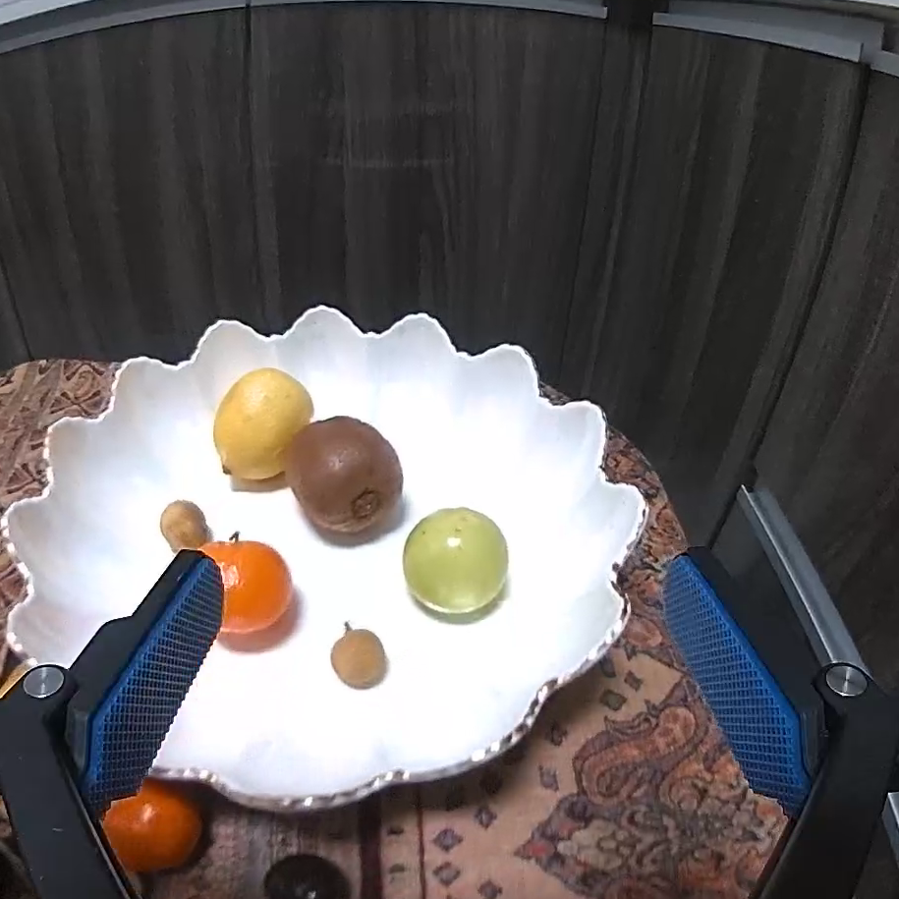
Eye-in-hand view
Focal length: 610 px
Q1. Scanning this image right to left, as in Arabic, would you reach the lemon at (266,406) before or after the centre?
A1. after

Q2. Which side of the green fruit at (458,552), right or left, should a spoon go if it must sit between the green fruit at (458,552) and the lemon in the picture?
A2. left

